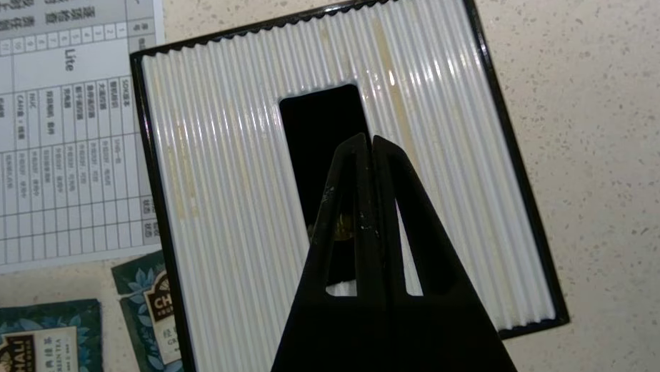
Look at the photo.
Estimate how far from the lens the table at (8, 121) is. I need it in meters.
0.338 meters
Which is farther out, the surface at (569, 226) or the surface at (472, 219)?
The surface at (569, 226)
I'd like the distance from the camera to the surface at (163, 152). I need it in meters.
0.173 meters
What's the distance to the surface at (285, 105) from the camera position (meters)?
0.176 meters
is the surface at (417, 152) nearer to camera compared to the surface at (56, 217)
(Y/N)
Y
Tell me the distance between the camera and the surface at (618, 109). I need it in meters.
0.324 meters
